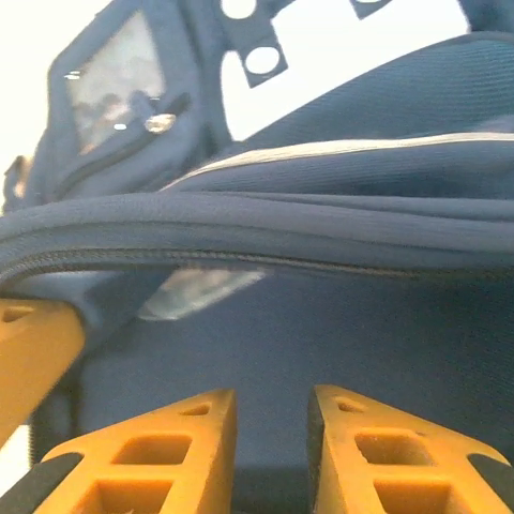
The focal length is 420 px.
Is the bag near (389, 307) to the gripper's left or to its right?
Answer:
right
How much more forward travel do the fingers need to be level with the bag near (389, 307)?
Answer:
roughly 2.5 inches
